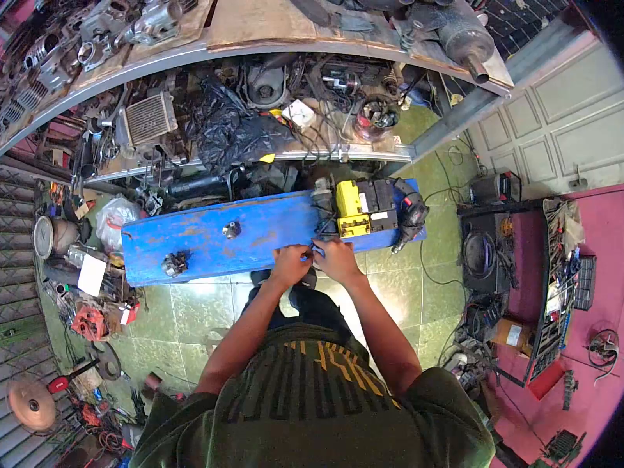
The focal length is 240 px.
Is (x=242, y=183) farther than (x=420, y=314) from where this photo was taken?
No

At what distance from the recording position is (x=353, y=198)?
2.606 ft

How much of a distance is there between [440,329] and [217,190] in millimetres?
1699

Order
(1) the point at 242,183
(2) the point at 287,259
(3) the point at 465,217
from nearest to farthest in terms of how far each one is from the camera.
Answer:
(2) the point at 287,259
(1) the point at 242,183
(3) the point at 465,217

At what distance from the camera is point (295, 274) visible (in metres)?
0.52

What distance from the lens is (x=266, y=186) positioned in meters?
1.17

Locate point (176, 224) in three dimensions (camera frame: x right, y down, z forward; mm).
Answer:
(-521, -36, 824)

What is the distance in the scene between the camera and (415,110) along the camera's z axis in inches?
57.42

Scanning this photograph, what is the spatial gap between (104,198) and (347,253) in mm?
1607

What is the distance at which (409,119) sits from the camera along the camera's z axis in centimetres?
147.7

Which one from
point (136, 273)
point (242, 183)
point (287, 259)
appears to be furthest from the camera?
point (242, 183)

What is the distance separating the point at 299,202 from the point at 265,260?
0.25 meters

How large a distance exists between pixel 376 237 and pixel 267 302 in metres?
0.54

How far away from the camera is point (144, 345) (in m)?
1.19

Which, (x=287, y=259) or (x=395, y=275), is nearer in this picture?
(x=287, y=259)

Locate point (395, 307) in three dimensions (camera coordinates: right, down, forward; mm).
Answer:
(535, 458, 1408)

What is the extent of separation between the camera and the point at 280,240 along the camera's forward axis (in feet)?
2.86

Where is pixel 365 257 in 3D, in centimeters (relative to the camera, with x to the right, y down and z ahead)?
(31.0, 13.3, 137.4)

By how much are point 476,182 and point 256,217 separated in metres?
1.64

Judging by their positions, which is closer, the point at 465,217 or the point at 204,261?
the point at 204,261

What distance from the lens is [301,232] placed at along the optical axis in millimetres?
884

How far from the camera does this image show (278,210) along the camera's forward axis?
2.855ft

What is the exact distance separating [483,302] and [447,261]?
1.304 ft
